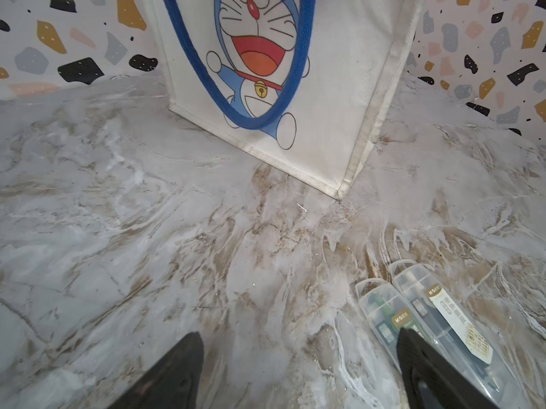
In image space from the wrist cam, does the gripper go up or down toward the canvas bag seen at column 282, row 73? up
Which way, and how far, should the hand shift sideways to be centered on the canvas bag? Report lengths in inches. left by 0.8 inches
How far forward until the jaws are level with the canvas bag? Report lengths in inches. 8.6 inches
